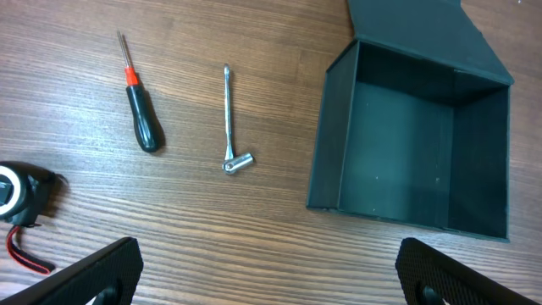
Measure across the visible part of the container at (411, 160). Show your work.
Physical span: about 21.0 cm
Opposite edges: (322, 97), (508, 125)
Apparent span = sqrt((508 - 322)^2 + (125 - 97)^2) = 188 px
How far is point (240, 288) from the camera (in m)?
0.301
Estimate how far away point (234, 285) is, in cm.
30.1
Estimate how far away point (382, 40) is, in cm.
28.7
